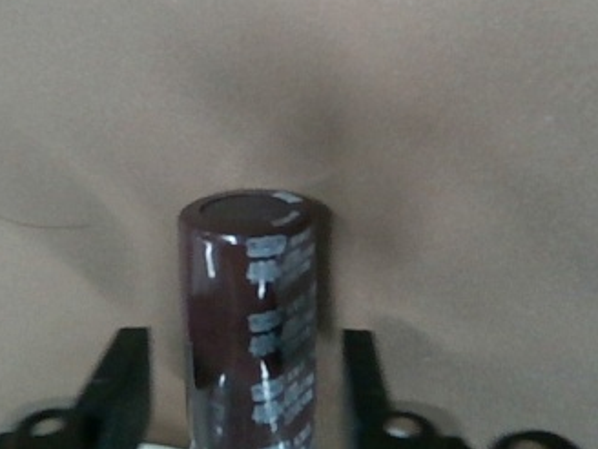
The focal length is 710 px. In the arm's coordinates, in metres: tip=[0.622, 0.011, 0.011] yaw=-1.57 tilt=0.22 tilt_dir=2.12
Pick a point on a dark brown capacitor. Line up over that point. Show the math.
Dark brown capacitor: pixel (256, 318)
Spot straight below the gripper: (242, 391)
Error right in the image ≈ 0.007 m
Error up in the image ≈ 0.026 m
Image right, in the arm's axes = (cos(yaw), sin(yaw)) = (cos(-1.57), sin(-1.57)) = (0.001, -1.000)
Image up, in the arm's axes = (-sin(yaw), cos(yaw)) = (1.000, 0.001)
Move = error right · image right + error up · image up = 0.007 · (0.001, -1.000) + 0.026 · (1.000, 0.001) = (0.026, -0.007) m
Target = tip + move = (0.622, 0.011) + (0.026, -0.007) = (0.648, 0.004) m
Distance to move = √(0.026² + (-0.007)²) = 0.027 m
Already lined up (within 0.02 m)? 0.027 ≥ 0.02, so no
